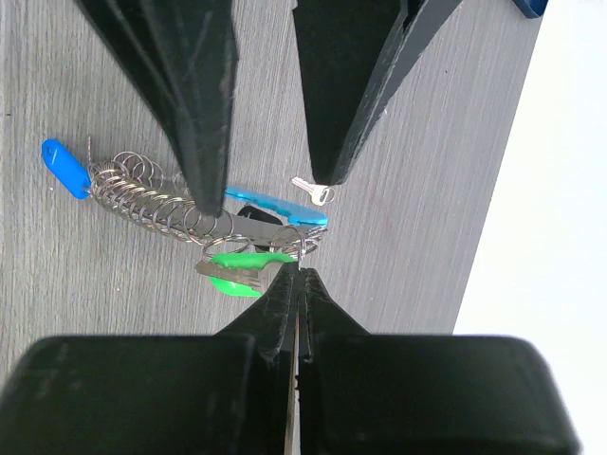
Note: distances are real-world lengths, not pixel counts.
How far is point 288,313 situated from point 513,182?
67.5 centimetres

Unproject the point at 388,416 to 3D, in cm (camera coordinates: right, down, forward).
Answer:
(0.7, 1.5, 3.0)

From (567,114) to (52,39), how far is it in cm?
68.2

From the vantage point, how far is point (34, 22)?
0.744 ft

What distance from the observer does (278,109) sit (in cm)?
34.5

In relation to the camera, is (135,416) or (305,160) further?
(305,160)

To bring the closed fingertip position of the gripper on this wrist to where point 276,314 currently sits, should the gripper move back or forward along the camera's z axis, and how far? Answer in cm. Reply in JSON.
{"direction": "back", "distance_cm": 5.8}

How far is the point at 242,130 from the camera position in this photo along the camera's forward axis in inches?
12.97

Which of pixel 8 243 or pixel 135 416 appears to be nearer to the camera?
pixel 135 416

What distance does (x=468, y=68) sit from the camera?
502 mm

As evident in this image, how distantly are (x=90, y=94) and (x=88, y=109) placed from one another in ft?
0.03

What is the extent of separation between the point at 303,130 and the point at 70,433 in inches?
14.12

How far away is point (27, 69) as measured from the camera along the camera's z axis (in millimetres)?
231

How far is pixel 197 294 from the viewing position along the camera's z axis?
348 millimetres

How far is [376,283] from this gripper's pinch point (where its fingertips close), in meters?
0.38

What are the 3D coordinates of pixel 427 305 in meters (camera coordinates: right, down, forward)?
(0.201, 0.129, 0.609)

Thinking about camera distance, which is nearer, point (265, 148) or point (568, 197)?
point (265, 148)

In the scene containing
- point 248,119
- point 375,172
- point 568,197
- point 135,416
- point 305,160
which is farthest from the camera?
point 568,197

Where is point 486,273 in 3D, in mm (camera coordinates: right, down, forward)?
(335, 86, 683)

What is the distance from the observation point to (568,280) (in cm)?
58.4

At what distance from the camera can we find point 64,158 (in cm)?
24.7

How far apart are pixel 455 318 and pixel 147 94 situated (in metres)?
0.71

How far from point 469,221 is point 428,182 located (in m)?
0.15

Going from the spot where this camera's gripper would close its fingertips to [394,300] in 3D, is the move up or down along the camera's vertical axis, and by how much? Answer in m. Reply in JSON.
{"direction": "down", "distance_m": 0.091}

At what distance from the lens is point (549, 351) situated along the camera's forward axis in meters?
0.60

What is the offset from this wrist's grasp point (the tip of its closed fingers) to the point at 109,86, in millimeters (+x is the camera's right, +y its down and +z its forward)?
(-135, -117, 110)

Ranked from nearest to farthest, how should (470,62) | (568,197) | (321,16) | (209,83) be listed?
(209,83) → (321,16) → (470,62) → (568,197)
